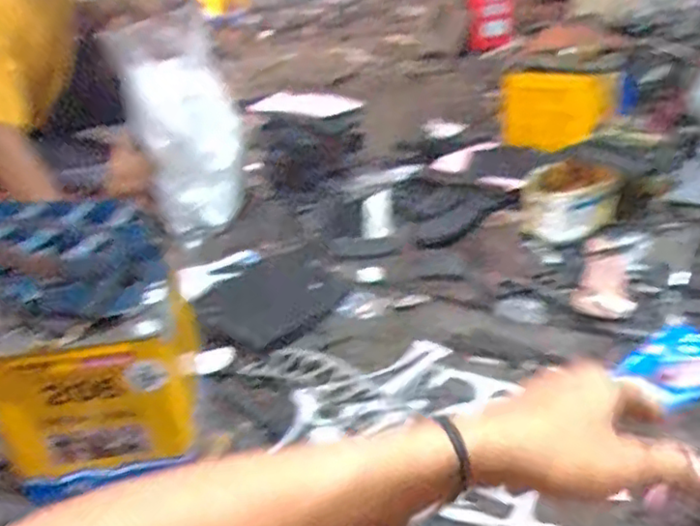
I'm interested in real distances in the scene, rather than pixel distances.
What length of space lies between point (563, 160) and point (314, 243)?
22.35 inches

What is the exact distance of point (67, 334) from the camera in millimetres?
794

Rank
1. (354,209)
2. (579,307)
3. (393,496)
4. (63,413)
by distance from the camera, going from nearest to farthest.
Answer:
(393,496), (63,413), (579,307), (354,209)

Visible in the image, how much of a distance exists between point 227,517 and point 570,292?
111.1cm

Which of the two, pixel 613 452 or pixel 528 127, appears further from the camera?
pixel 528 127

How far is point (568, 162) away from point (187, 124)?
82.2cm

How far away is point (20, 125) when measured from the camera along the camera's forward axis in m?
1.374

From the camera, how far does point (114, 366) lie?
0.801m

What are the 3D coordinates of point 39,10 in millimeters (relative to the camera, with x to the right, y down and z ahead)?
(-602, -490, 1264)

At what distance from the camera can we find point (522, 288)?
1290mm

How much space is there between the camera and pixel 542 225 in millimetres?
1358

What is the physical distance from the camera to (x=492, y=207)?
1482 millimetres

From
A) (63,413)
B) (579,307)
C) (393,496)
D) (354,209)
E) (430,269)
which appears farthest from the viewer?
(354,209)

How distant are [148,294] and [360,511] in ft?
2.178

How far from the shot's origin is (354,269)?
1396mm

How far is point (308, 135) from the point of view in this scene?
5.178ft

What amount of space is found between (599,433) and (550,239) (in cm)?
106.5

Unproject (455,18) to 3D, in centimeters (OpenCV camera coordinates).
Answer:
(42.4, -97.8, 261.5)

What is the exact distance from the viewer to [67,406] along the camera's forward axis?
83.3 centimetres

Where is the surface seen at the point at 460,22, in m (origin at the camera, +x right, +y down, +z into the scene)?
(0.443, -0.962, 2.611)

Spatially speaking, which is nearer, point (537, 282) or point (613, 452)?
point (613, 452)

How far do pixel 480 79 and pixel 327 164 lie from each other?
0.761 metres
